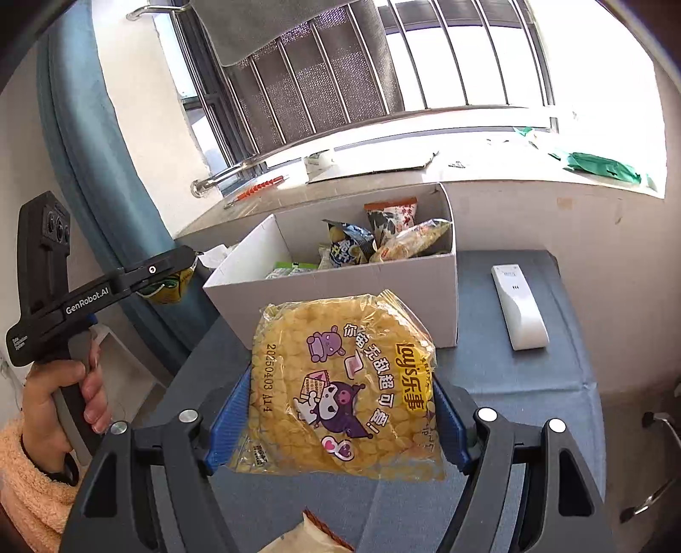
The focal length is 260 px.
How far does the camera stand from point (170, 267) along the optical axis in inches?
6.75

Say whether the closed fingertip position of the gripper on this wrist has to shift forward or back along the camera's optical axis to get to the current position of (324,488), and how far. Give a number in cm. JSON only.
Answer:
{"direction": "forward", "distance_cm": 5.9}

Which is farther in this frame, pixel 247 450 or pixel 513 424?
pixel 247 450

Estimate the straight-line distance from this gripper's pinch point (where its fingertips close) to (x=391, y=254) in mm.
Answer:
150

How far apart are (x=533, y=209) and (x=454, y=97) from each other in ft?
1.627

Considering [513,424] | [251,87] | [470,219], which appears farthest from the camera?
[251,87]

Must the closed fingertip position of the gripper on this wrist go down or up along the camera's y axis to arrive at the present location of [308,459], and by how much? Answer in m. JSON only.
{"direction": "down", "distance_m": 0.026}

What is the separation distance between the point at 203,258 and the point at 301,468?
0.455m

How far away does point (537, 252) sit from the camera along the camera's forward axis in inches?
13.11

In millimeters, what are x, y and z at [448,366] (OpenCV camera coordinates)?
(118, 75, 251)

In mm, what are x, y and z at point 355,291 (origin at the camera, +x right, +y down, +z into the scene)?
(18, -3, 238)

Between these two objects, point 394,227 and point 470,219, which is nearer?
point 394,227

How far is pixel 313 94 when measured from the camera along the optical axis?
66.5 cm

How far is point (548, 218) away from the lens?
0.299 metres

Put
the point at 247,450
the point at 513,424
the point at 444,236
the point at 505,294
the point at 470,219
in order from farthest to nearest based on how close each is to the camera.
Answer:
the point at 470,219
the point at 505,294
the point at 444,236
the point at 247,450
the point at 513,424

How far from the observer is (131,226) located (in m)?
0.481

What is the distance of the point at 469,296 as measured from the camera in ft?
1.035

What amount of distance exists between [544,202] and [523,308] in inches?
7.83

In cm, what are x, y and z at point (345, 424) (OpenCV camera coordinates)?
(0.4, 4.8, 8.8)

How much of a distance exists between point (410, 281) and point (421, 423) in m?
0.151

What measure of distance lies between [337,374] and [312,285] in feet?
0.507

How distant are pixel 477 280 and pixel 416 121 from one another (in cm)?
67.3

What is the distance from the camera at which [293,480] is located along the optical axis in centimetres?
20.1

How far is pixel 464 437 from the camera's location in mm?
64

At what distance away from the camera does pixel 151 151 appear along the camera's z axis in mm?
555

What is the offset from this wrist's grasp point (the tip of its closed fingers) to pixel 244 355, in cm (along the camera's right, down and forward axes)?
(-13.2, 5.2, 22.7)

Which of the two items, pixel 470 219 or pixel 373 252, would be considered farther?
pixel 470 219
